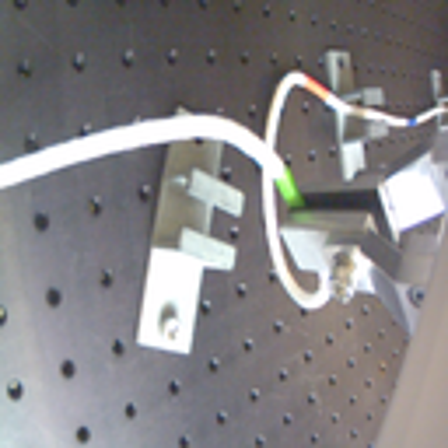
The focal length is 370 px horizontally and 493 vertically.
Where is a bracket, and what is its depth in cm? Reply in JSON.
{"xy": [183, 246], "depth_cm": 15.1}
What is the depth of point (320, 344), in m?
0.25
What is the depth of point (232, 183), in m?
0.20
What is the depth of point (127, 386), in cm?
16.4
